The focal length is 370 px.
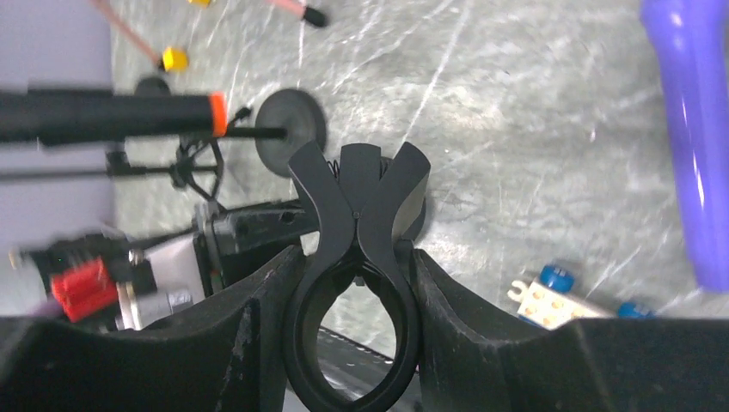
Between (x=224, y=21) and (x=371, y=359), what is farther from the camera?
(x=224, y=21)

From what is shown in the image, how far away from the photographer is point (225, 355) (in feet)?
0.22

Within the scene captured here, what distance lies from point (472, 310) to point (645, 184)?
0.967 ft

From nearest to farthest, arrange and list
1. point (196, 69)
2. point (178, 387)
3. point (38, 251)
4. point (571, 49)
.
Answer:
1. point (178, 387)
2. point (38, 251)
3. point (571, 49)
4. point (196, 69)

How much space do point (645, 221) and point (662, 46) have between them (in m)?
0.13

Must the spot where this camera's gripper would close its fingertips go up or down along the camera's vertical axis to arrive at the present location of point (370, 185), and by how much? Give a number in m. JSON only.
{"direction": "up", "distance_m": 0.026}

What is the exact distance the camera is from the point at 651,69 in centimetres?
28.6

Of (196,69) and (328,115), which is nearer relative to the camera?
(328,115)

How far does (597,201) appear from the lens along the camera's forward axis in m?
0.32

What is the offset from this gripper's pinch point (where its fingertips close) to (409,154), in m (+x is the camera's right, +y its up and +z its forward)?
(0.021, 0.039, 0.001)

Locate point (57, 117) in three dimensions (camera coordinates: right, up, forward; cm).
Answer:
(-20.0, 5.5, 23.4)

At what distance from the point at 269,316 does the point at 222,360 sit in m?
0.03

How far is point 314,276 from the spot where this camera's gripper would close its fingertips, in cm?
3.2

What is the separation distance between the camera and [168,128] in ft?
0.90

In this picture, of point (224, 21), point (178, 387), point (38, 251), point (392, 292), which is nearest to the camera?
point (178, 387)

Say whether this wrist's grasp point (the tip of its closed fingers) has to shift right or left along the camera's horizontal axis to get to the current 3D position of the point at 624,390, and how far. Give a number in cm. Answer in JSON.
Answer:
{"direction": "right", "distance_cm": 2.6}

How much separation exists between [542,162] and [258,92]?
381mm

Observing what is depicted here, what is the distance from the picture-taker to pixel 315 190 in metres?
0.14

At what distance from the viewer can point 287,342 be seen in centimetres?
11.0

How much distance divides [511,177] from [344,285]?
26.7 cm

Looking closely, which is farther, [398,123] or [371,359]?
[371,359]

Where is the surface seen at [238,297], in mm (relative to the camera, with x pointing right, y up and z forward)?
(-32, -22, 90)

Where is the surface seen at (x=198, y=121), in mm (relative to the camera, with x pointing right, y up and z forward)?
(-131, 63, 281)

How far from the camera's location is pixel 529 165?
0.34 m

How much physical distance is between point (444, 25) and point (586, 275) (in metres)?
0.27

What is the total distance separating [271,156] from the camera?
0.49 metres

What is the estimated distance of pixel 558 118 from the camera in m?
0.32
